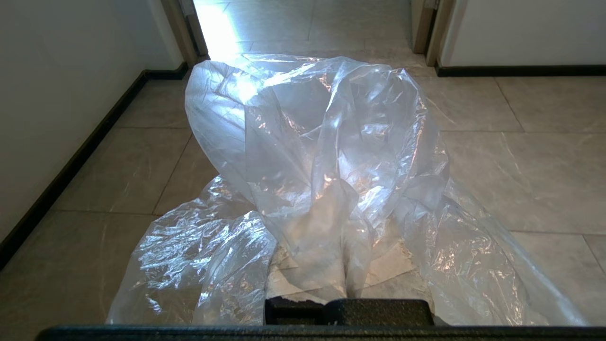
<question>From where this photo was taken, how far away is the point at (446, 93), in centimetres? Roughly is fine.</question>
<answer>126 centimetres</answer>
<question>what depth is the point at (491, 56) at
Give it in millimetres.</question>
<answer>1263 millimetres</answer>
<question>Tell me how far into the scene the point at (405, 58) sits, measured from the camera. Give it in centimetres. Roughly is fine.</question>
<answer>147 centimetres</answer>
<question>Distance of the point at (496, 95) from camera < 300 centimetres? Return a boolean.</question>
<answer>true</answer>
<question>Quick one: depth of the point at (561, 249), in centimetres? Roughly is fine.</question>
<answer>78 centimetres</answer>
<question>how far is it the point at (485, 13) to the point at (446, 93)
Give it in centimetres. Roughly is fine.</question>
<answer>31 centimetres</answer>
